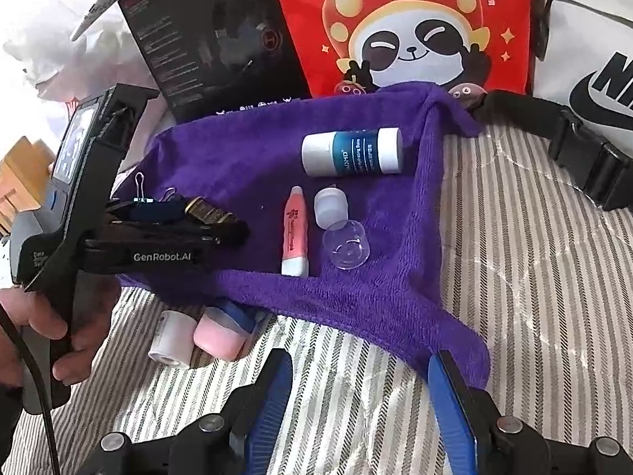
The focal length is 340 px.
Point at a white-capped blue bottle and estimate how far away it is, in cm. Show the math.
Location: (342, 151)
Edges: (350, 130), (352, 175)
Span in the image = √((352 − 350)² + (175 − 130)²) = 45 px
Actual span ≈ 3.4 cm
Depth = focal length × actual span / span in the image = 340 × 3.4 / 45 = 25.7 cm
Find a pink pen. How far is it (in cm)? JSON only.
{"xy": [296, 209], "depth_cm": 24.1}
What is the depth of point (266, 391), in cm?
8.6
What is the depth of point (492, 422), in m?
0.079
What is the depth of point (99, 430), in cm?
18.2
